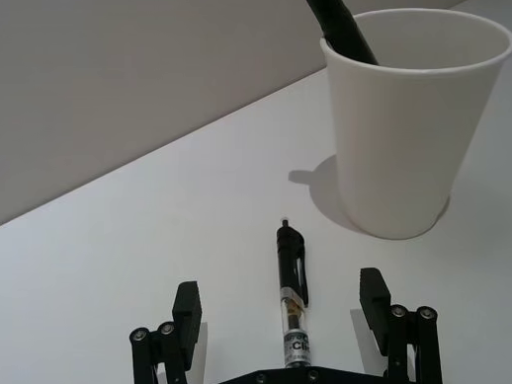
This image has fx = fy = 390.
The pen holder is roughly 0.076 m across.
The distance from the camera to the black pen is 0.196 m.
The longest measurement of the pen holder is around 0.125 m.
